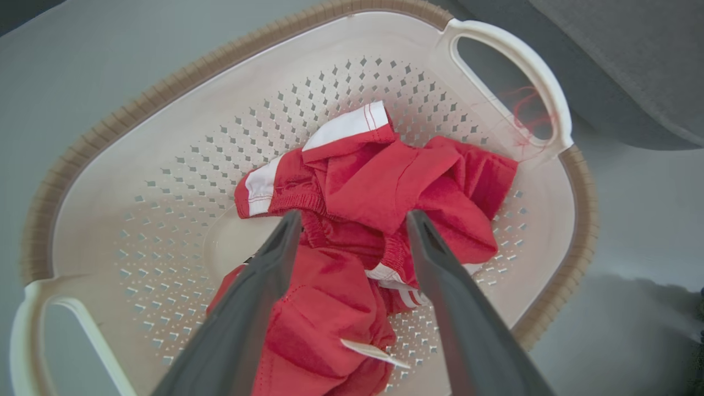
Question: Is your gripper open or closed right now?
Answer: Open

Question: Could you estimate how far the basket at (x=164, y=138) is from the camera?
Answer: It's roughly 17.0 centimetres from the lens.

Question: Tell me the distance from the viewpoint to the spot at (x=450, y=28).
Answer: About 18.9 centimetres from the camera.

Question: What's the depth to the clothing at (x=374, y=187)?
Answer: The clothing at (x=374, y=187) sits about 20.6 centimetres away.

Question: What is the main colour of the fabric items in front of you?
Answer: Red

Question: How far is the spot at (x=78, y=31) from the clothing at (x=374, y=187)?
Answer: Approximately 41.9 centimetres.

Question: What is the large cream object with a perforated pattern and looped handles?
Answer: It is a laundry basket.

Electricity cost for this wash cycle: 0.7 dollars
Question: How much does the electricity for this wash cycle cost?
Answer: The electricity for this wash cycle costs 0.7 dollars.

